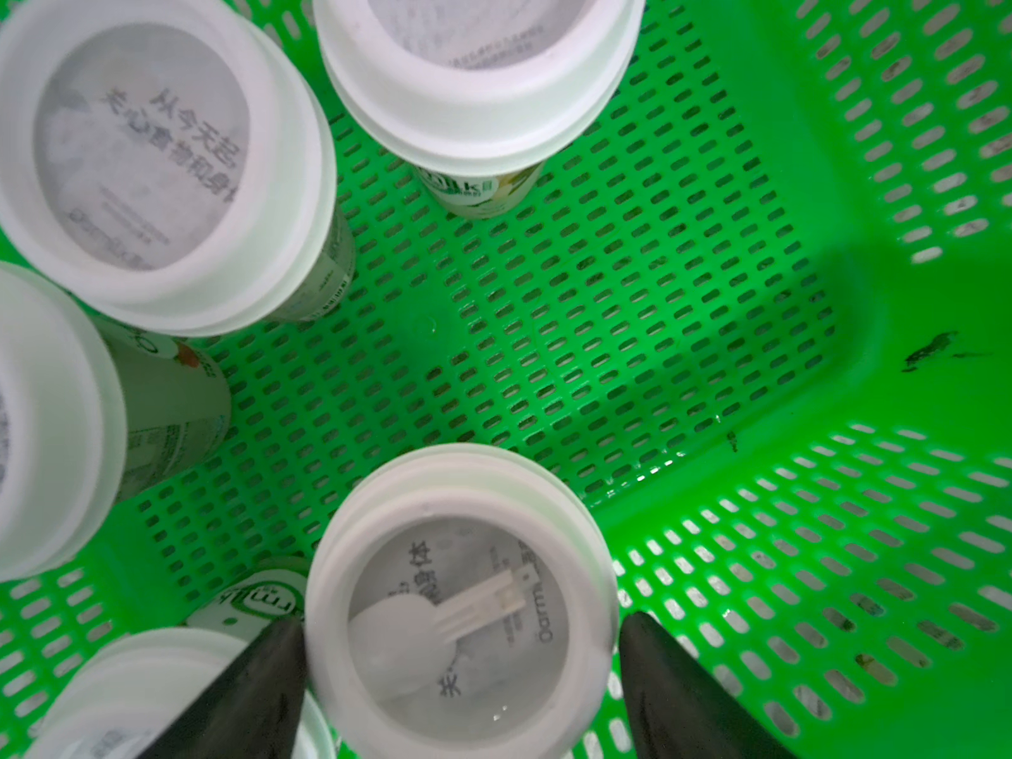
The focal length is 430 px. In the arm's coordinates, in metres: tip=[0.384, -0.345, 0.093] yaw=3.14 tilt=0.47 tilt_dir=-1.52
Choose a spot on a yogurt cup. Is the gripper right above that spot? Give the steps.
Yogurt cup: pixel (154, 143)
Spot straight below the gripper: (467, 531)
Gap right in the picture ≈ -0.061 m
Gap up in the picture ≈ 0.097 m
Picture right, in the arm's axes = (cos(yaw), sin(yaw)) = (cos(3.14), sin(3.14)) = (-1.000, 0.002)
Picture up, in the arm's axes = (-sin(yaw), cos(yaw)) = (-0.002, -1.000)
Move = gap right × picture right + gap up × picture up = -0.061 × (-1.000, 0.002) + 0.097 × (-0.002, -1.000) = (0.061, -0.097) m
Goal = tip + move = (0.384, -0.345) + (0.061, -0.097) = (0.445, -0.442) m
Distance to move = √(0.061² + (-0.097)²) = 0.115 m
Lined up (within 0.02 m)? 0.115 ≥ 0.02, so no
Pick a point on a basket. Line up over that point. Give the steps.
Basket: pixel (757, 322)
Spot straight below the gripper: (467, 531)
Gap right in the picture ≈ 0.108 m
Gap up in the picture ≈ 0.073 m
Picture right, in the arm's axes = (cos(yaw), sin(yaw)) = (cos(3.14), sin(3.14)) = (-1.000, 0.002)
Picture up, in the arm's axes = (-sin(yaw), cos(yaw)) = (-0.002, -1.000)
Move = gap right × picture right + gap up × picture up = 0.108 × (-1.000, 0.002) + 0.073 × (-0.002, -1.000) = (-0.108, -0.073) m
Goal = tip + move = (0.384, -0.345) + (-0.108, -0.073) = (0.276, -0.418) m
Distance to move = √((-0.108)² + (-0.073)²) = 0.130 m
Lined up before the move (within 0.02 m)? 0.130 ≥ 0.02, so no
